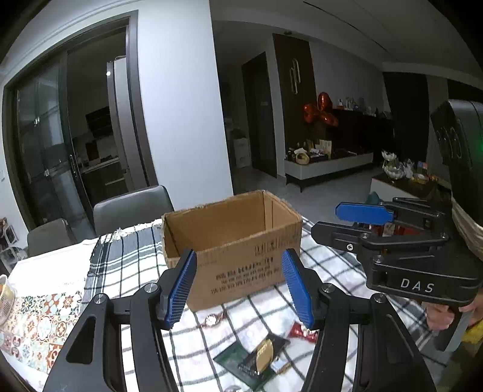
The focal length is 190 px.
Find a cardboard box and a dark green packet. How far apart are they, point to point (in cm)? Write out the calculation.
Cardboard box: pixel (234, 264), depth: about 28.4 cm
Dark green packet: pixel (234, 354), depth: about 22.3 cm
Offset across the image: about 14.2 cm
Depth offset = 28.4 - 22.3 = 6.1 cm
Distance = sqrt(offset across the image^2 + depth offset^2) = sqrt(14.2^2 + 6.1^2) = 15.5 cm
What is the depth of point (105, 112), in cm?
240.4
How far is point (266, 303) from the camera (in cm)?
32.0
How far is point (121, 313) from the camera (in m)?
0.061
